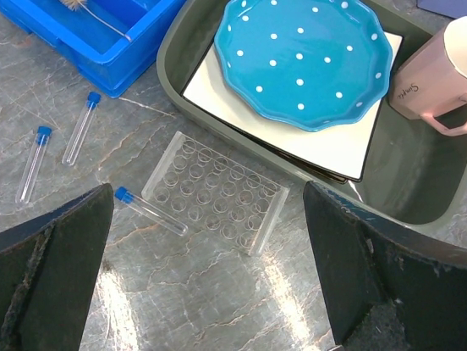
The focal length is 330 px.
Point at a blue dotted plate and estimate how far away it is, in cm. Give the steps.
Position in the image: (304, 50)
Edges: (221, 24), (388, 79)
Size in the image = √((388 - 221)² + (79 - 24)²) = 176 px
Physical size ≈ 19.2 cm
Depth = focal length × physical size / size in the image = 330 × 19.2 / 176 = 36.0 cm
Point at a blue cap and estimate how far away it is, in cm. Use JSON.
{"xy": [123, 194], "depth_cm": 34.5}
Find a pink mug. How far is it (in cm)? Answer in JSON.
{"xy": [436, 81], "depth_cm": 34.8}
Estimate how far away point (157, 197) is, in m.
0.35
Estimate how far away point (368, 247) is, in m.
0.09
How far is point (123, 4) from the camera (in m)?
0.38
